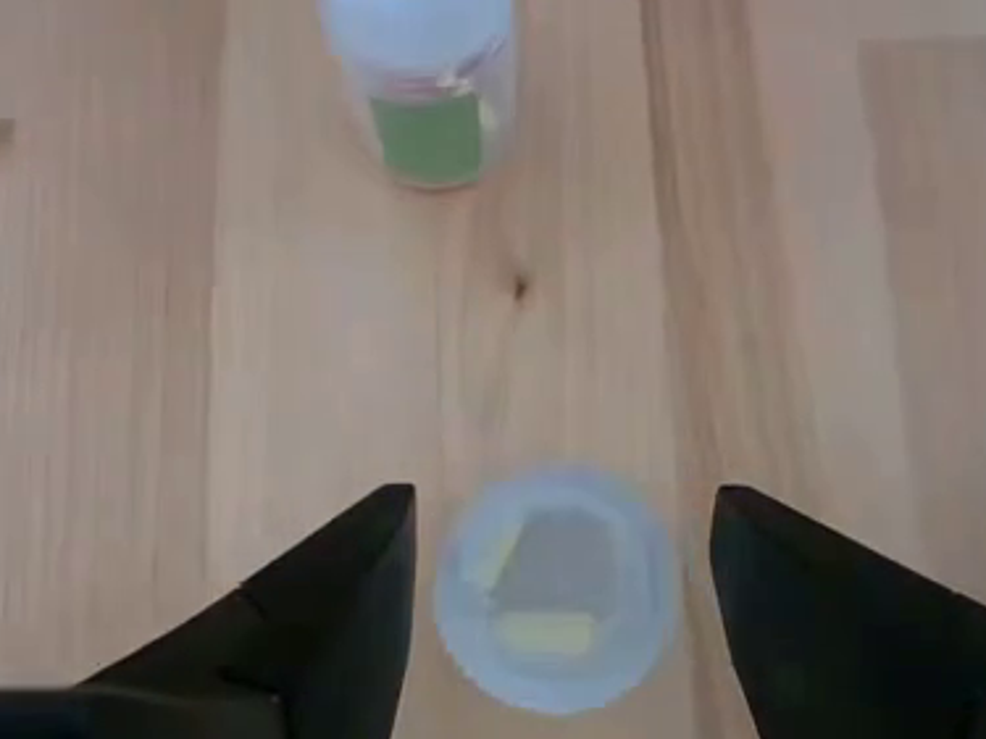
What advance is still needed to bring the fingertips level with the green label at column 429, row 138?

70 mm

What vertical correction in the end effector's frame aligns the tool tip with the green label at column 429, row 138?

up: 45 mm

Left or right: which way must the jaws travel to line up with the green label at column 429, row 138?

left

